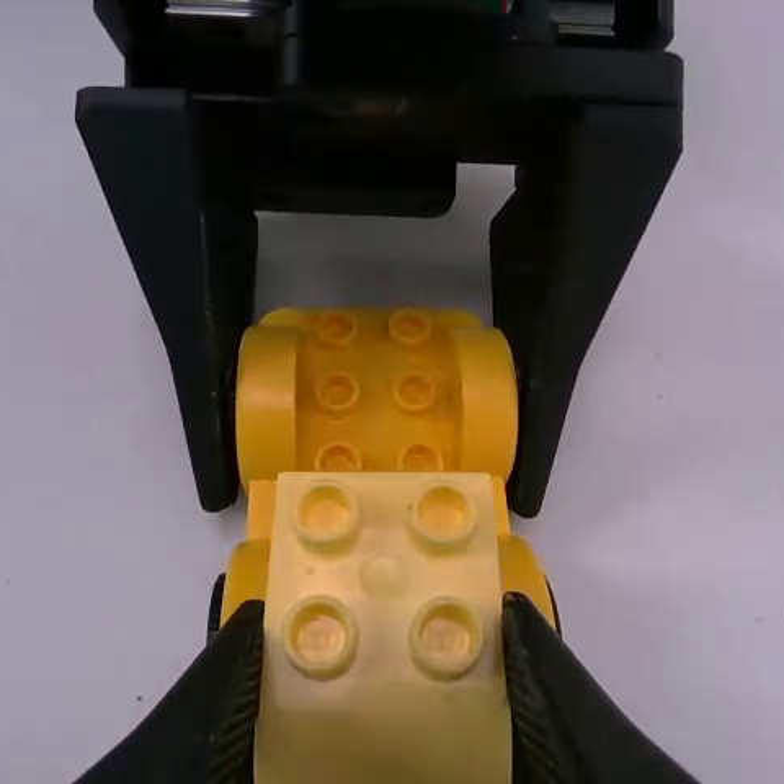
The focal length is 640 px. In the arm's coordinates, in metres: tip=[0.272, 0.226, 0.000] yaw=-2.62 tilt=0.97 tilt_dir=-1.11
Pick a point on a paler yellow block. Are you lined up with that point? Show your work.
Paler yellow block: at (384, 685)
Going straight down, the gripper lands at: (382, 634)
Error right in the picture ≈ -0.001 m
Error up in the picture ≈ -0.008 m
Picture right, in the arm's axes = (cos(yaw), sin(yaw)) = (cos(-2.62), sin(-2.62)) = (-0.867, -0.498)
Picture up, in the arm's axes = (-sin(yaw), cos(yaw)) = (0.498, -0.867)
Move = error right × picture right + error up × picture up = -0.001 × (-0.867, -0.498) + (-0.008) × (0.498, -0.867) = (-0.003, 0.007) m
New position = tip + move = (0.272, 0.226) + (-0.003, 0.007) = (0.269, 0.233) m
Distance to move = √((-0.003)² + 0.007²) = 0.008 m
Lined up (within 0.02 m)? 0.008 < 0.02, so yes
